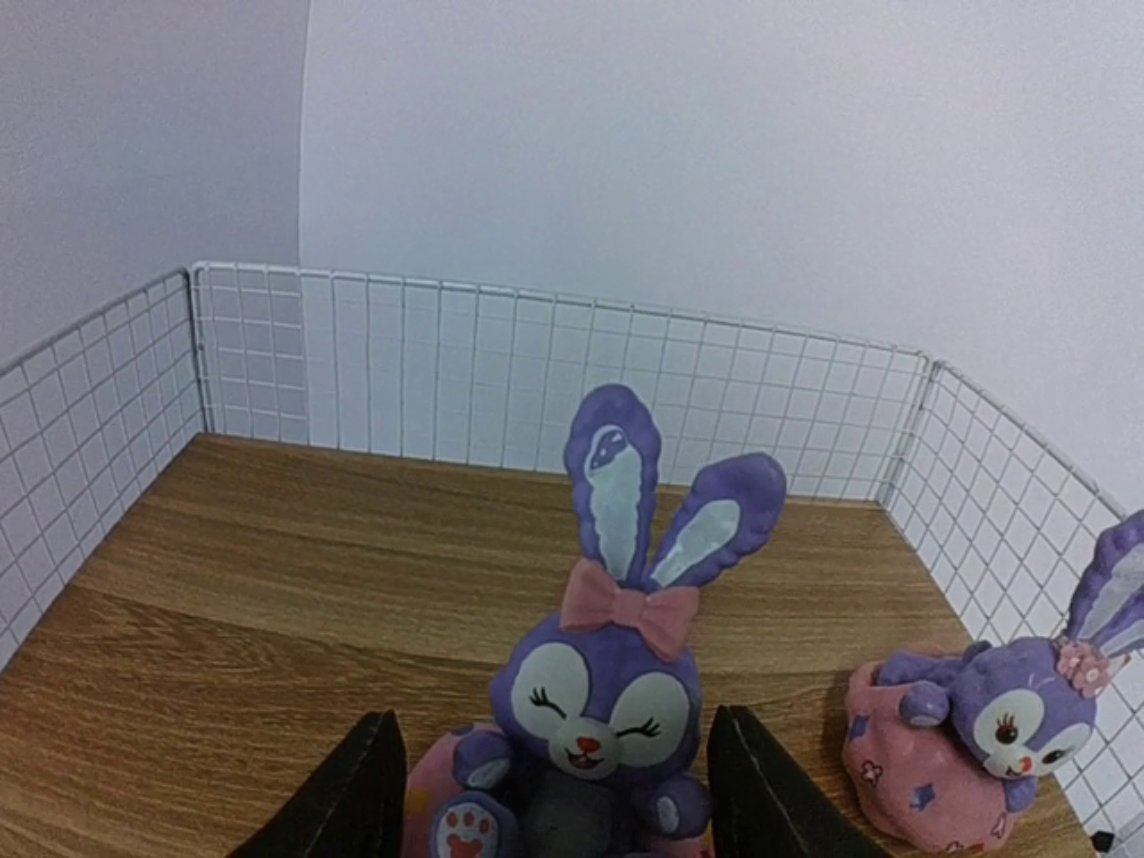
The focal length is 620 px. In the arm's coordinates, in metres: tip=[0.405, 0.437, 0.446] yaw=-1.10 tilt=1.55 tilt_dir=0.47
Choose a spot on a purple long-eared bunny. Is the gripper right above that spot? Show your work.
Purple long-eared bunny: at (1019, 701)
Where the gripper would land: (555, 743)
Gap right in the picture: about 0.086 m
Gap up in the picture: about -0.007 m, ignoring height (the point only appears above the landing spot because of the viewpoint)
Picture right, in the arm's axes = (cos(yaw), sin(yaw)) = (cos(-1.10), sin(-1.10)) = (0.454, -0.891)
Picture up, in the arm's axes = (-sin(yaw), cos(yaw)) = (0.891, 0.454)
Move = gap right * picture right + gap up * picture up = 0.086 * (0.454, -0.891) + (-0.007) * (0.891, 0.454) = (0.033, -0.080) m
Goal = tip + move = (0.405, 0.437) + (0.033, -0.080) = (0.438, 0.357) m
Distance to move = sqrt(0.033^2 + (-0.080)^2) = 0.087 m
Lined up (within 0.02 m)? 0.087 >= 0.02, so no
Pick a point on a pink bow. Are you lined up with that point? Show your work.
Pink bow: at (597, 603)
Where the gripper would land: (555, 743)
Gap right in the picture: about 0.005 m
Gap up in the picture: about 0.013 m
Picture right, in the arm's axes = (cos(yaw), sin(yaw)) = (cos(-1.10), sin(-1.10)) = (0.454, -0.891)
Picture up, in the arm's axes = (-sin(yaw), cos(yaw)) = (0.891, 0.454)
Move = gap right * picture right + gap up * picture up = 0.005 * (0.454, -0.891) + 0.013 * (0.891, 0.454) = (0.014, 0.001) m
Goal = tip + move = (0.405, 0.437) + (0.014, 0.001) = (0.419, 0.438) m
Distance to move = sqrt(0.014^2 + 0.001^2) = 0.014 m
Lined up (within 0.02 m)? 0.014 < 0.02, so yes
